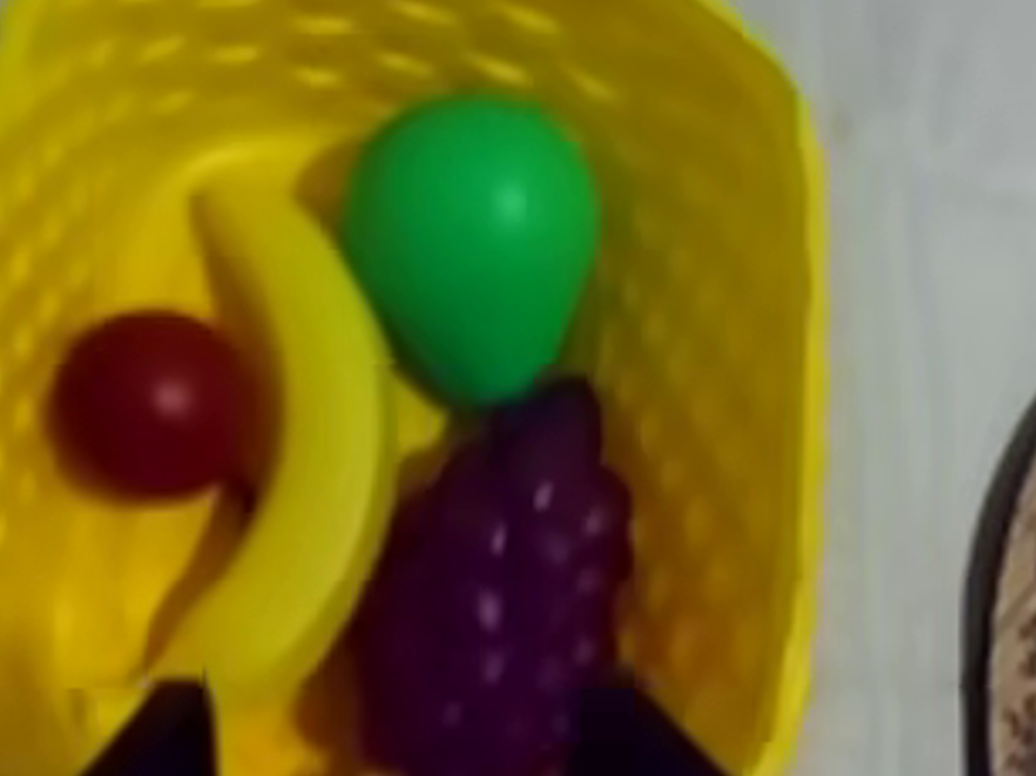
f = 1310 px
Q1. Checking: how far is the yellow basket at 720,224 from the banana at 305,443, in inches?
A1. 4.5 in

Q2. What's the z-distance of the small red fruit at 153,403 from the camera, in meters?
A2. 0.315 m

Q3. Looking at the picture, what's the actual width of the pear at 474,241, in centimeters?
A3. 6.9 cm

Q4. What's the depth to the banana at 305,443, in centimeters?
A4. 31.6 cm

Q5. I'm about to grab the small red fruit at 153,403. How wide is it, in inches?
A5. 2.0 in

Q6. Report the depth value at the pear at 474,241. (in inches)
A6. 12.9 in

